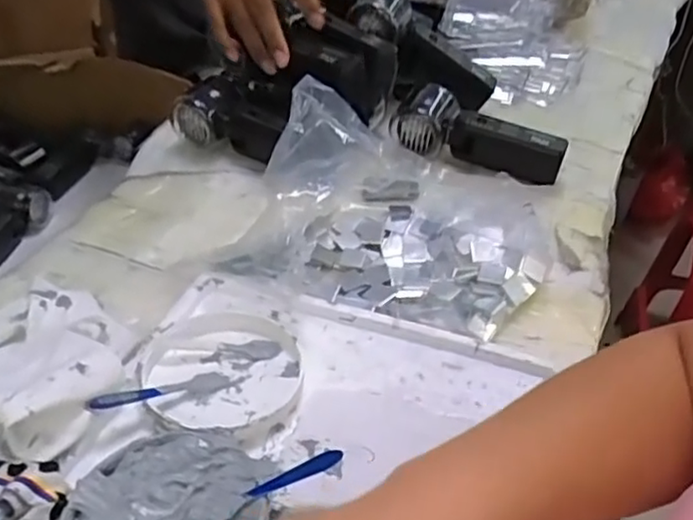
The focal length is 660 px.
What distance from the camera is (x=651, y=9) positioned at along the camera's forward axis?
912mm

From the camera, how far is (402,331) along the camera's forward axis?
46.5 centimetres

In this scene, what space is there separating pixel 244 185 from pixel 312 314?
18.8 centimetres

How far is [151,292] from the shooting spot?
0.518 meters

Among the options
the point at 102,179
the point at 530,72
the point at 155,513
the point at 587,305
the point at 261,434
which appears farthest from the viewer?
the point at 102,179

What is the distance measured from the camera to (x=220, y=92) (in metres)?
0.647

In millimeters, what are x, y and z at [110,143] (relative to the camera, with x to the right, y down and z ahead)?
(-368, -182, 1072)

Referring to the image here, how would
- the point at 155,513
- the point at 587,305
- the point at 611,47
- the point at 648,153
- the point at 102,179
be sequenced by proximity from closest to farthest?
1. the point at 155,513
2. the point at 587,305
3. the point at 611,47
4. the point at 102,179
5. the point at 648,153

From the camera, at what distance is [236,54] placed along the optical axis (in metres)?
0.627

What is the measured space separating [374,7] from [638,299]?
1096 mm

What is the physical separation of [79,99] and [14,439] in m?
0.800

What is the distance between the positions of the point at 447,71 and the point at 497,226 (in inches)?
9.35

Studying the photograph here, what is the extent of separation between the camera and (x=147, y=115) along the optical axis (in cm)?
106.2

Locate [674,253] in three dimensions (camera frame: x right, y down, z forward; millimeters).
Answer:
(711, -14, 1374)

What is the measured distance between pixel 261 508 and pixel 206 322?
15.1 cm

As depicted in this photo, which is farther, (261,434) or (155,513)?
(261,434)

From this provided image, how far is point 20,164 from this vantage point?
0.995 meters

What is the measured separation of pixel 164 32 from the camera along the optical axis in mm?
1041

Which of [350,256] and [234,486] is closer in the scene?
[234,486]

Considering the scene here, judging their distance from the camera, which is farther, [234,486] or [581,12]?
[581,12]

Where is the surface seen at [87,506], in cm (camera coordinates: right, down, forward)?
(-13.2, 12.7, 35.0)

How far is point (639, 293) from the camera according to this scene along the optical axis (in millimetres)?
1449

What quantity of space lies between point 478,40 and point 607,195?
271 millimetres
